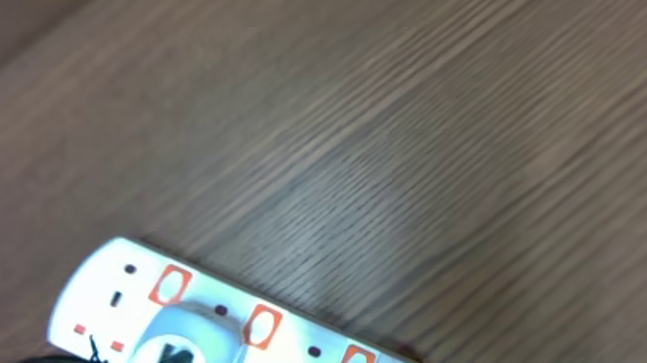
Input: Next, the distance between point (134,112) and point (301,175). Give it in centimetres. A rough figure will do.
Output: That's roughly 11 centimetres.
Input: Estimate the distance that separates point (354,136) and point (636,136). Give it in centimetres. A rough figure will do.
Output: About 17 centimetres apart.
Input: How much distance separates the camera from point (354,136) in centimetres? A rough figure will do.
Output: 31 centimetres, roughly.
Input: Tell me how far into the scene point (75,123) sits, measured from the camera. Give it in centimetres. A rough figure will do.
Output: Its depth is about 33 centimetres.
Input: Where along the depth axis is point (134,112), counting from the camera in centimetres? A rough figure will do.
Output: Roughly 32 centimetres from the viewpoint.
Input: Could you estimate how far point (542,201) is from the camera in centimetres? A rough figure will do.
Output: Somewhere near 29 centimetres.
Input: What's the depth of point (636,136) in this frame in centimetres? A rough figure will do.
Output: Roughly 29 centimetres from the viewpoint.
